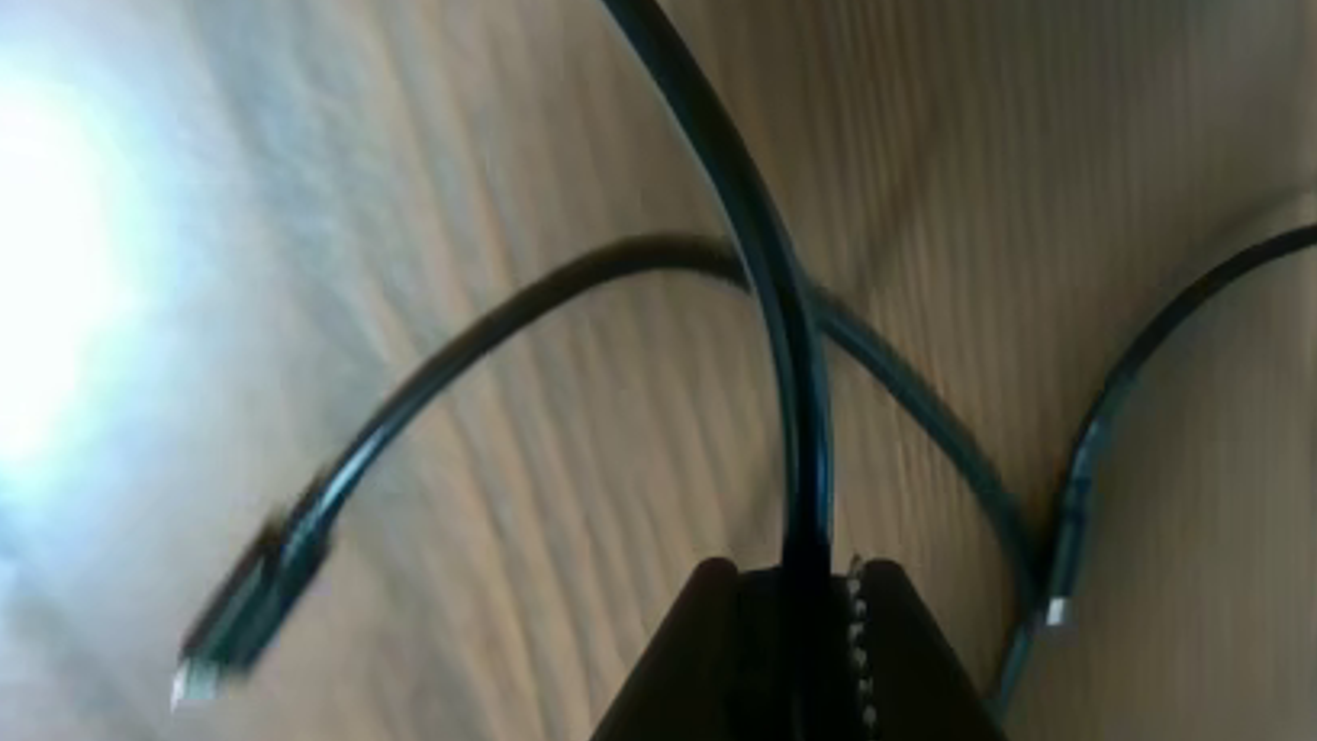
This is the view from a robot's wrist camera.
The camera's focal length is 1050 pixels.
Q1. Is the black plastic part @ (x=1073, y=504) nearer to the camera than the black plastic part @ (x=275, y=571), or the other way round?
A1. The black plastic part @ (x=275, y=571).

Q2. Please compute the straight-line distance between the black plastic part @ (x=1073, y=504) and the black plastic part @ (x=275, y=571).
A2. Roughly 15.4 centimetres.

